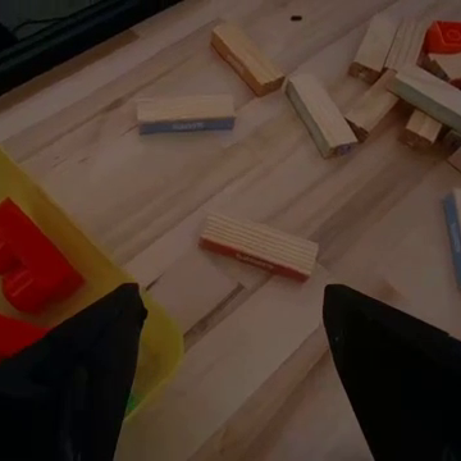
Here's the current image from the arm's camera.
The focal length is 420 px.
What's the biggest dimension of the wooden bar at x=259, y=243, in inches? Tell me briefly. At its longest, the wooden bar at x=259, y=243 measures roughly 3.0 in.
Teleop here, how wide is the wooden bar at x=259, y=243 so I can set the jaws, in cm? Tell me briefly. Width-wise, the wooden bar at x=259, y=243 comes in at 2.7 cm.
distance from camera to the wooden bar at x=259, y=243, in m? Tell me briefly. Looking through the camera, the wooden bar at x=259, y=243 is about 0.272 m away.
